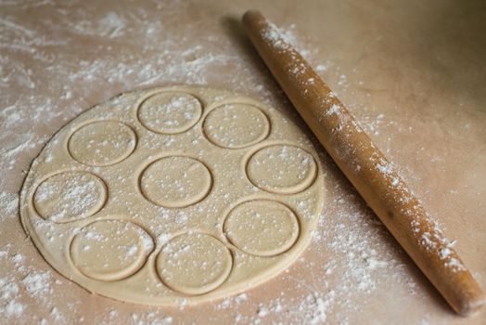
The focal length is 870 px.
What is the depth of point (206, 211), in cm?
85.7
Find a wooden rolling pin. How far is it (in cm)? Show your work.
Pixel: (365, 166)
Endpoints: (246, 13), (477, 308)
Size in the image = √((477 - 246)² + (308 - 13)²) = 375 px
Physical size ≈ 37.0 cm
Distance = focal length · physical size / size in the image = 870 · 37.0 / 375 = 85.8 cm
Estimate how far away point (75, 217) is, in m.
0.85
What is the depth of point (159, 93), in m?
0.99
